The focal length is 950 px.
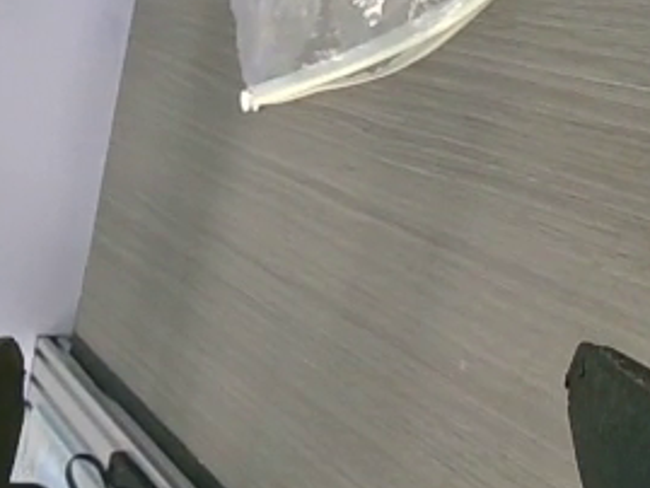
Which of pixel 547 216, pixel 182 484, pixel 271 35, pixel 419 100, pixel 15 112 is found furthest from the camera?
pixel 15 112

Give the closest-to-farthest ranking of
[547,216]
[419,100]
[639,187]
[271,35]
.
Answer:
[639,187]
[547,216]
[419,100]
[271,35]

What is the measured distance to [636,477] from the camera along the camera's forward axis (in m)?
0.118

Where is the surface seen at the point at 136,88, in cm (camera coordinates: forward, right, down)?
(81.0, -16.2, -13.4)

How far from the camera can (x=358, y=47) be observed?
57.2cm

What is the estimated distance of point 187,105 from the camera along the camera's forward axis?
73.8 centimetres

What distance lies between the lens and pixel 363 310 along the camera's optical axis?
1.830 ft

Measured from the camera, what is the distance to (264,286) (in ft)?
2.100

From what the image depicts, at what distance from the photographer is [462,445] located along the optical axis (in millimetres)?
489

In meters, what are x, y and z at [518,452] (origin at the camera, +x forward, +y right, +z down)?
(0.460, 0.094, 0.101)

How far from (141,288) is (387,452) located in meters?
0.323

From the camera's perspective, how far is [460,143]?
502 mm

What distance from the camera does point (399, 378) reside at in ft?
1.739

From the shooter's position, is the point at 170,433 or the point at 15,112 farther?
the point at 15,112

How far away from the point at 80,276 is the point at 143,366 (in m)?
0.225

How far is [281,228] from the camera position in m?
0.628

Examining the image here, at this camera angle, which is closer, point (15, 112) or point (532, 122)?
point (532, 122)

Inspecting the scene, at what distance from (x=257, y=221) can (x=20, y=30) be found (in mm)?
351

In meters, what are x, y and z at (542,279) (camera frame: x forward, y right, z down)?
(0.455, 0.104, 0.017)

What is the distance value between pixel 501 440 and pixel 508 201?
119 mm

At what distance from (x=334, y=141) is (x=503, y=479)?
23.1 cm

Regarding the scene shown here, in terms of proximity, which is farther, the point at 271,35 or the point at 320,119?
the point at 271,35

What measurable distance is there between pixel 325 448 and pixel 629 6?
0.310m
